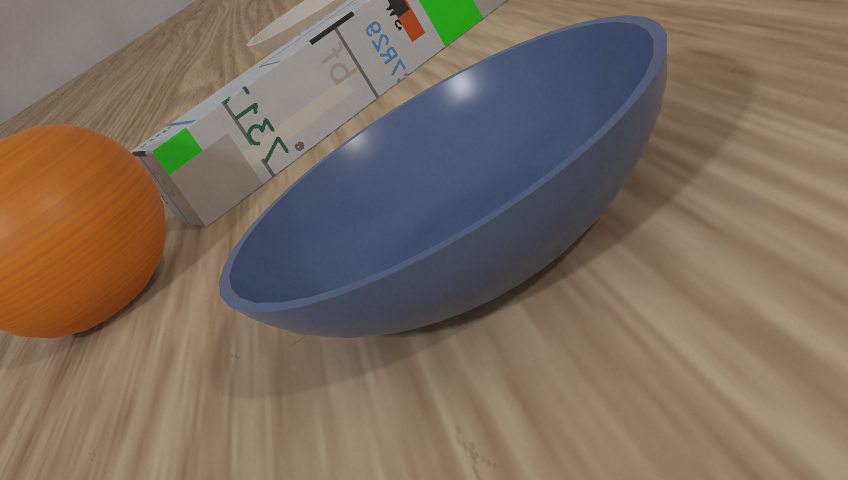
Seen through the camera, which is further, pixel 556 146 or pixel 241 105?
pixel 241 105

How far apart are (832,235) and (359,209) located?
0.453 feet

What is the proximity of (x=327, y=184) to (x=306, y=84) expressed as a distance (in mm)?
168

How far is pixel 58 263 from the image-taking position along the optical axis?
330 mm

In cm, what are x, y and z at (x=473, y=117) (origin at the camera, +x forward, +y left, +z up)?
(27.4, -1.4, 3.5)

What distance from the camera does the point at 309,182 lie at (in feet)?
0.885

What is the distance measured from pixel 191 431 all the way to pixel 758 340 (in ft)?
0.475

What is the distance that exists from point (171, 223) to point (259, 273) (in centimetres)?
23.4

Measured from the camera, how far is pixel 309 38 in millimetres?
435

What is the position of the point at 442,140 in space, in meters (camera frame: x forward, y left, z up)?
(0.276, -0.005, 0.029)

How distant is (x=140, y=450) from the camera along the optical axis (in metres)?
0.245

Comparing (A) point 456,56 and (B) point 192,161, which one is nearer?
(B) point 192,161

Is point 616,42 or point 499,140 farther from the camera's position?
point 499,140

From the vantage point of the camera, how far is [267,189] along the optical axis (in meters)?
0.412

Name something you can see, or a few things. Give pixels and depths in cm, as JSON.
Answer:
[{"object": "bowl", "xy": [456, 184], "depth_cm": 26.8}]

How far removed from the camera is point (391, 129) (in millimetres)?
279

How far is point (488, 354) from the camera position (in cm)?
19.2

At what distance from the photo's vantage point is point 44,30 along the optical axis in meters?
3.478
